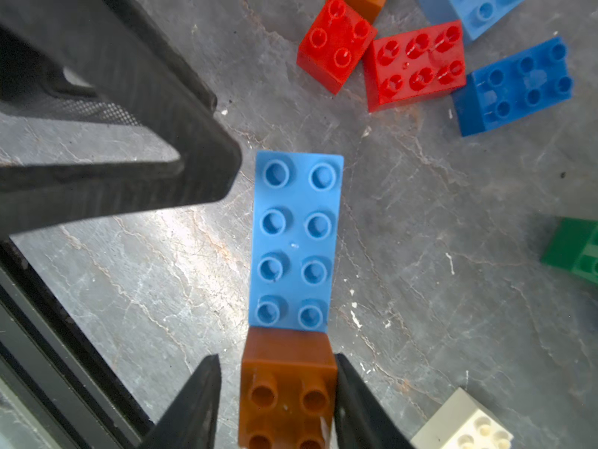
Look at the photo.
Could you tell me how long the blue brick located at x=296, y=194 is in the real world?
6.1 centimetres or so.
For my lab report, what is the width of the blue brick located at x=296, y=194?
Approximately 3.1 centimetres.
Quick one: depth of the orange brick located at x=289, y=370?
Close to 7.9 centimetres.
For this image, determine the depth of the blue brick located at x=296, y=194.
Around 8.9 centimetres.
